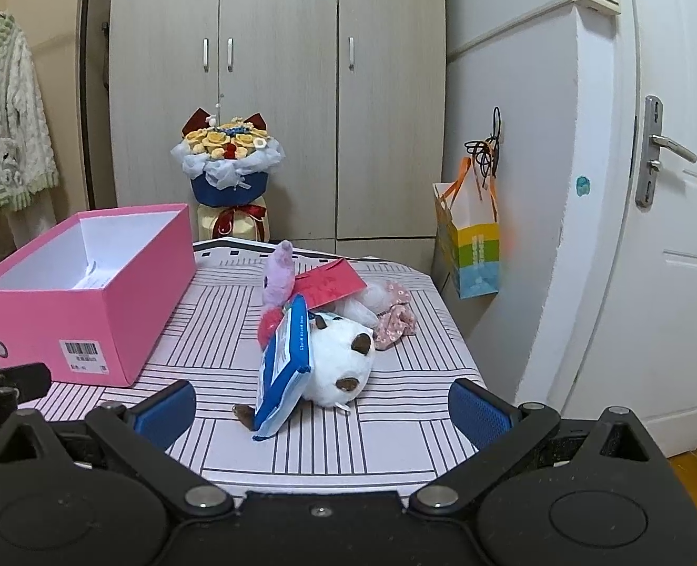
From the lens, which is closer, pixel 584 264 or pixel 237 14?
pixel 584 264

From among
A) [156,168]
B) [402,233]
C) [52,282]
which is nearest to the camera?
[52,282]

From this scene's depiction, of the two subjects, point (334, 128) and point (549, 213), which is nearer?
point (549, 213)

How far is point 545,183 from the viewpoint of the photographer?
685 millimetres

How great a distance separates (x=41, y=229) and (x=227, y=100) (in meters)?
0.802

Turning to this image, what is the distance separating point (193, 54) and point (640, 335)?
54.65 inches

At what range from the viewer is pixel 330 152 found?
3.763 ft

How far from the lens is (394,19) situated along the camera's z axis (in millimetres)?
1007

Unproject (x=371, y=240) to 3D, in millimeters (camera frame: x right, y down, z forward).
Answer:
(75, -139, 1286)

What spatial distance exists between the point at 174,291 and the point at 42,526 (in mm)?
466

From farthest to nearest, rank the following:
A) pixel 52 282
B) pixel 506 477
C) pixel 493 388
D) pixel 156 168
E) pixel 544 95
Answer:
pixel 156 168 > pixel 493 388 > pixel 544 95 > pixel 52 282 > pixel 506 477

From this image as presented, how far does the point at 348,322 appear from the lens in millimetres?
349

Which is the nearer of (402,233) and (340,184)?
(340,184)

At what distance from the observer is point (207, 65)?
3.184ft

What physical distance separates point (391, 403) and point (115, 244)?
0.483m

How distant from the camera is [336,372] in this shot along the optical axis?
0.321 metres

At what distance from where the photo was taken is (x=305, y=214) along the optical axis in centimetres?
121.3

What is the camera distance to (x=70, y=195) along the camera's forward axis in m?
1.124

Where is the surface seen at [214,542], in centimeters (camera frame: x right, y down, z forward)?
(-1.8, 3.7, 4.4)

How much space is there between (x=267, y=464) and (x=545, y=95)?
779 millimetres

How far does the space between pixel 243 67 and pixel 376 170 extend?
51.8 centimetres

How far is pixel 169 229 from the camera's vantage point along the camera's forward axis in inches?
17.96

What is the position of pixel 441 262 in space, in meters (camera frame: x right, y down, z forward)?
(0.313, -0.069, 1.305)
